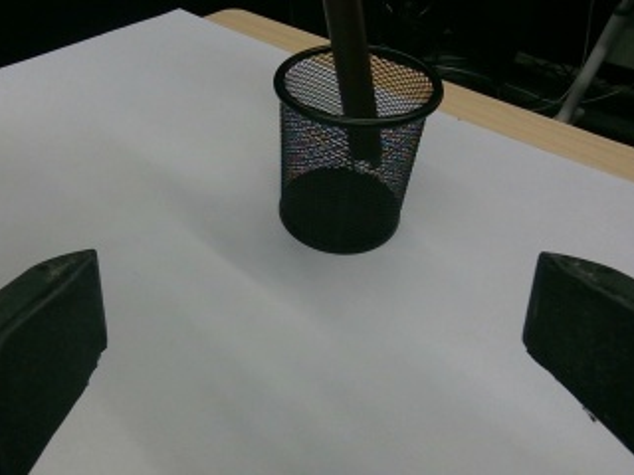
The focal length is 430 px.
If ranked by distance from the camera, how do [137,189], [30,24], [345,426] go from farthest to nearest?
1. [30,24]
2. [137,189]
3. [345,426]

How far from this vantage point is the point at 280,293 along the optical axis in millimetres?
254

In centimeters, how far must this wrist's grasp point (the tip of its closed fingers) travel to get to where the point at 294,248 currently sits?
16.8

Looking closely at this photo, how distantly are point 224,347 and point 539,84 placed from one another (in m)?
1.95

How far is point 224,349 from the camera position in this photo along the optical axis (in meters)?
0.23

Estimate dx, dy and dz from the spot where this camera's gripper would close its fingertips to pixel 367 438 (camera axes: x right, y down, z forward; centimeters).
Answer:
(2.5, 8.7, 8.9)

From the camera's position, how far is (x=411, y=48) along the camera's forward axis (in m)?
1.94

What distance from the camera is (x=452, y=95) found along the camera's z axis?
1.533ft

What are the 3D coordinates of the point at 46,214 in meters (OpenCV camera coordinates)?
(-0.190, -0.016, 0.285)

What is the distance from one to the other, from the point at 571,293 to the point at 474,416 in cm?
15.7

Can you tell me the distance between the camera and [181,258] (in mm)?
267

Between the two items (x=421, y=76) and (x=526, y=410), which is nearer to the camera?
(x=526, y=410)

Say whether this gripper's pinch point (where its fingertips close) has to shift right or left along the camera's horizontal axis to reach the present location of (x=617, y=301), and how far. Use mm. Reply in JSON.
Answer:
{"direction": "right", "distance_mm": 49}

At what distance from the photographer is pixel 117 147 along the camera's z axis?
1.127 ft

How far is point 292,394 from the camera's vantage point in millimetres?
212

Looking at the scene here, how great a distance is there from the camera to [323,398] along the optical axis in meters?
0.21

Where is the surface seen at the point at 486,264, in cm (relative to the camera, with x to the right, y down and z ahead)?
(10.5, 1.7, 28.1)

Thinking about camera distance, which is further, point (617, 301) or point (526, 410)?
point (526, 410)

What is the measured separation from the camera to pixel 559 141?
42.0 centimetres

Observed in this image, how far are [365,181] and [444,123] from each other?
19.0cm

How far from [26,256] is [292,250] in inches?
6.74

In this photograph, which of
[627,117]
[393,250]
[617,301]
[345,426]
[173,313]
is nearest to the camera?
[617,301]

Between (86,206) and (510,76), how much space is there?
6.316 ft

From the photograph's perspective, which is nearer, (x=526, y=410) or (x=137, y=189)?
(x=526, y=410)

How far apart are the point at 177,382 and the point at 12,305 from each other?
0.549 ft

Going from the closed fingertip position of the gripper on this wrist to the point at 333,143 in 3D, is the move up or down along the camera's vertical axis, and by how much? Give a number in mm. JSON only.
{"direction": "up", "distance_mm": 54}

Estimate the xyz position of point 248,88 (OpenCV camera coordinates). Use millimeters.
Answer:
(-68, -148, 421)
